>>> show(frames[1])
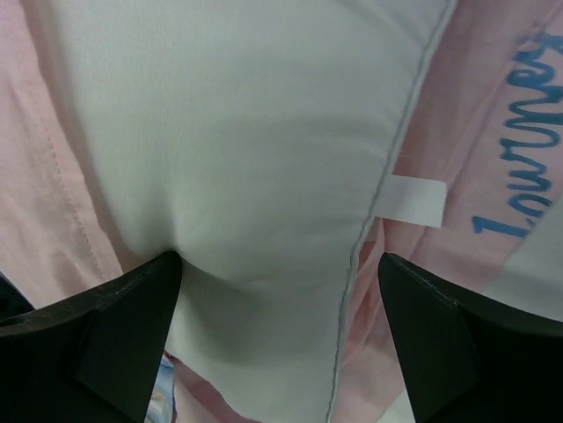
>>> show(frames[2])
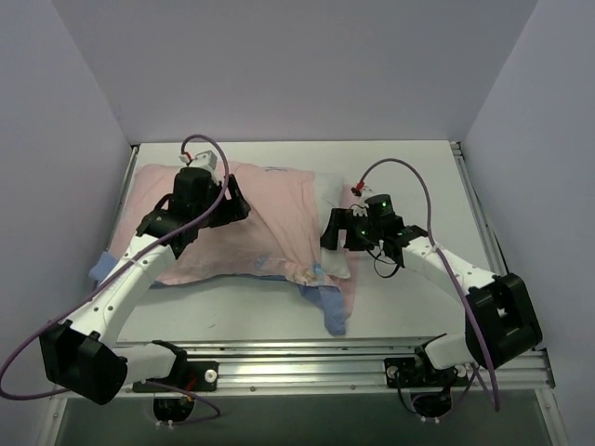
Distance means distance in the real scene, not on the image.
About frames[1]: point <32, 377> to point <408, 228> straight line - 162 mm.
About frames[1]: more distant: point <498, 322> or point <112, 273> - Point <112, 273>.
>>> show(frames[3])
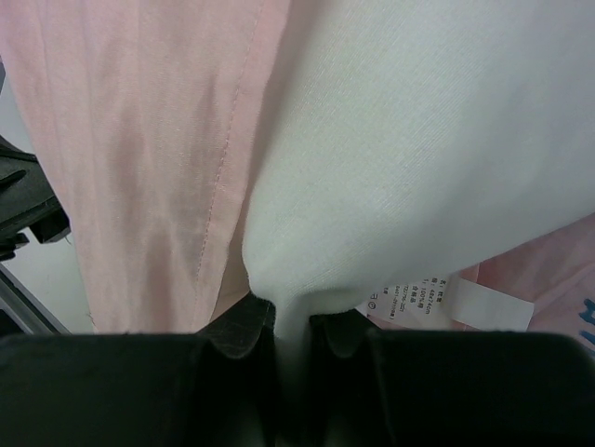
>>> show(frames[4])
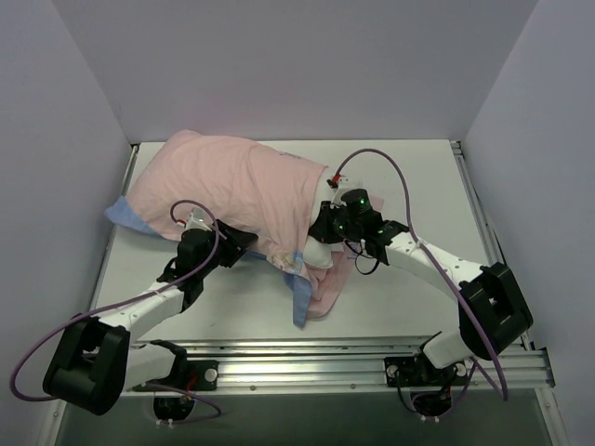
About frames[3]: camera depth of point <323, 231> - 103 mm.
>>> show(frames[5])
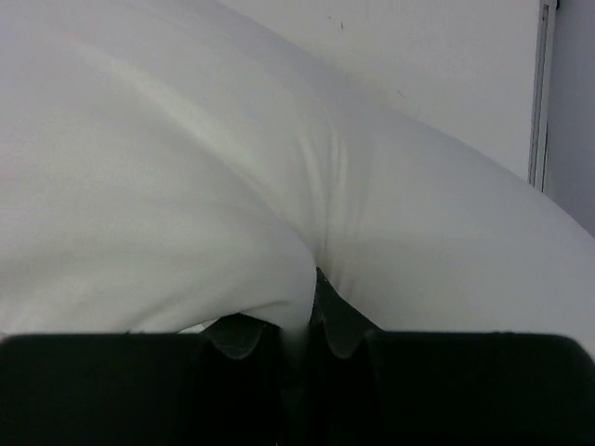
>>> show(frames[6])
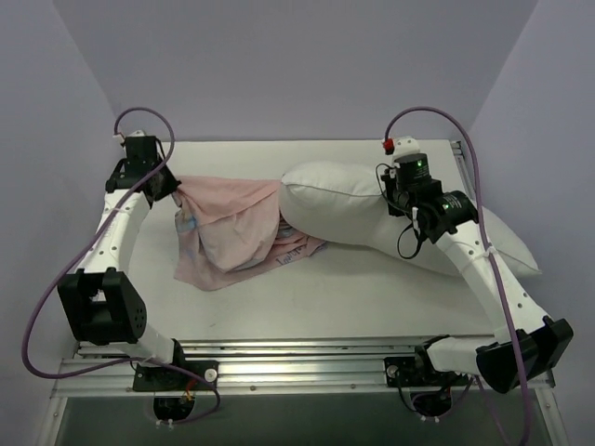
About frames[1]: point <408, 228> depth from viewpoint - 177 mm.
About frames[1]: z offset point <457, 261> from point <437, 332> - 87 mm.
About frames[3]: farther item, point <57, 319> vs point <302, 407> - Point <57, 319>.
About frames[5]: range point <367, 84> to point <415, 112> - 68 mm.
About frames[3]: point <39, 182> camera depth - 214 mm.
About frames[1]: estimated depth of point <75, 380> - 76 mm.
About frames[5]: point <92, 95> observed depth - 255 mm.
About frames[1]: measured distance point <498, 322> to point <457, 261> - 118 mm.
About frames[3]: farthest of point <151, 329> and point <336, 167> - Point <151, 329>.
